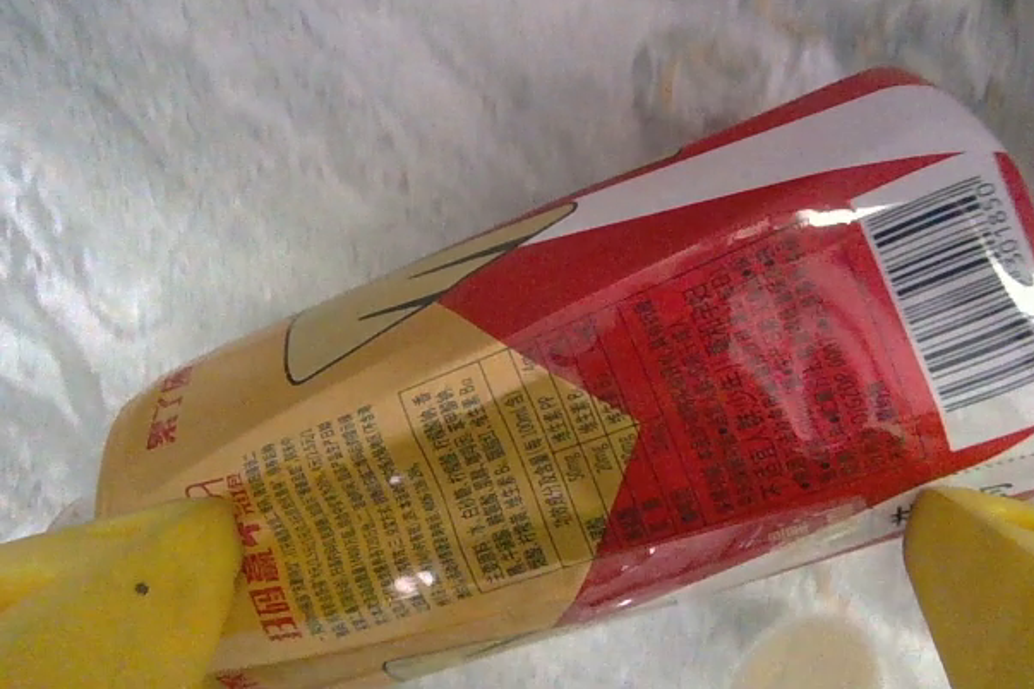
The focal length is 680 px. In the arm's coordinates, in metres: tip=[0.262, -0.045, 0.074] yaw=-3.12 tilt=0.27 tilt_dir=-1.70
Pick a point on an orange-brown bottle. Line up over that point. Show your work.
Orange-brown bottle: at (652, 383)
Going straight down, the gripper lands at: (566, 531)
Offset right in the picture ≈ 0.010 m
Offset up in the picture ≈ 0.023 m
Picture right, in the arm's axes = (cos(yaw), sin(yaw)) = (cos(-3.12), sin(-3.12)) = (-1.000, -0.022)
Picture up, in the arm's axes = (-sin(yaw), cos(yaw)) = (0.022, -1.000)
Move = offset right × picture right + offset up × picture up = 0.010 × (-1.000, -0.022) + 0.023 × (0.022, -1.000) = (-0.009, -0.023) m
Goal = tip + move = (0.262, -0.045) + (-0.009, -0.023) = (0.253, -0.068) m
Distance to move = √((-0.009)² + (-0.023)²) = 0.025 m
Lined up already (within 0.02 m)? 0.025 ≥ 0.02, so no
